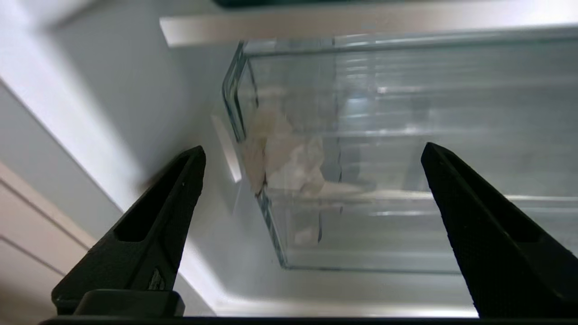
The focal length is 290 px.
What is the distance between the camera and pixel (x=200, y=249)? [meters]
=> Approximately 0.149 m.
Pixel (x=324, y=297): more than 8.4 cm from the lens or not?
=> yes
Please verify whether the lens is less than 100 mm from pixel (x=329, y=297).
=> no
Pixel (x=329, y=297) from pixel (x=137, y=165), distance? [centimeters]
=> About 15.1 cm.
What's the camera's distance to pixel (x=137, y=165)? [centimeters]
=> Somewhere near 10.3 cm.
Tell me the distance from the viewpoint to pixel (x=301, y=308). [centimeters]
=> Pixel (x=301, y=308) sits about 19.0 cm away.
